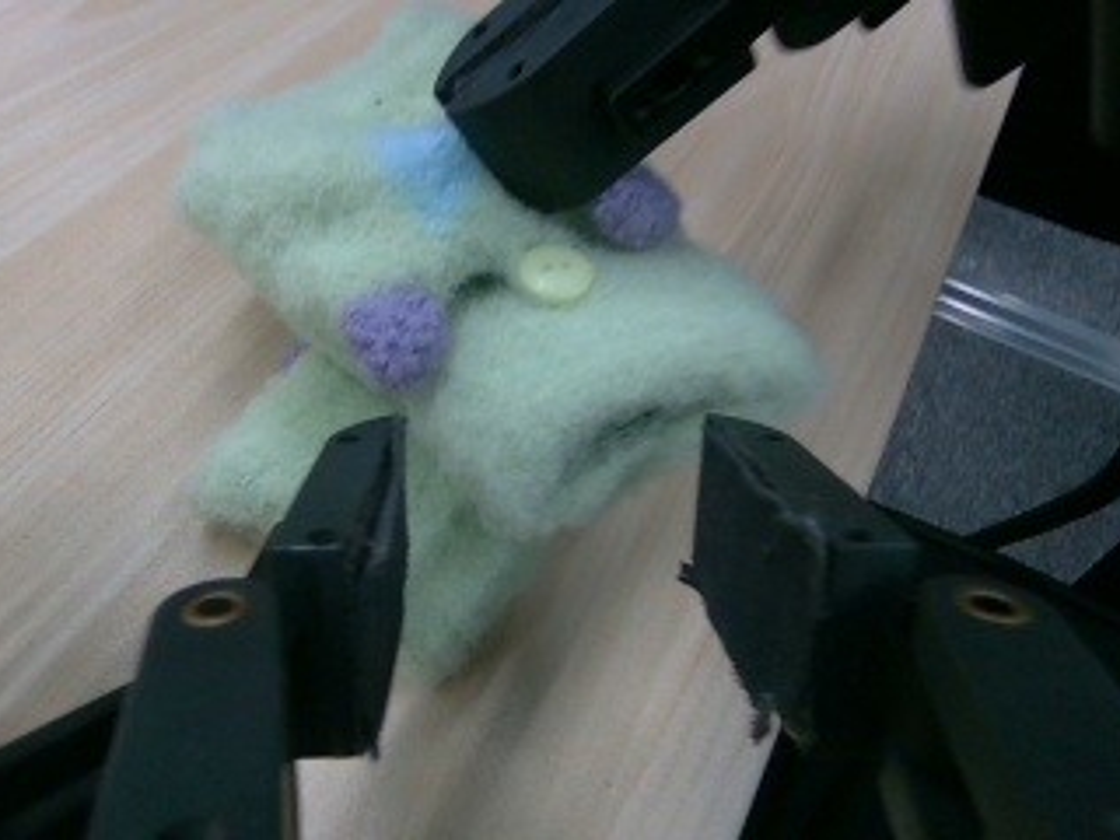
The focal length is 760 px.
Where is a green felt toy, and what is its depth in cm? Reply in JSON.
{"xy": [551, 334], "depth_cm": 11.4}
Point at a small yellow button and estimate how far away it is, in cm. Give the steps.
Location: (551, 274)
Opposite edges: (516, 274), (593, 274)
Size in the image = 593 - 516 = 77 px
Physical size ≈ 1.2 cm
Depth = focal length · physical size / size in the image = 760 · 1.2 / 77 = 11.8 cm
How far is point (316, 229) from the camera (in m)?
0.122
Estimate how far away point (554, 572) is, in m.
0.144
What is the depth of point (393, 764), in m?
0.123
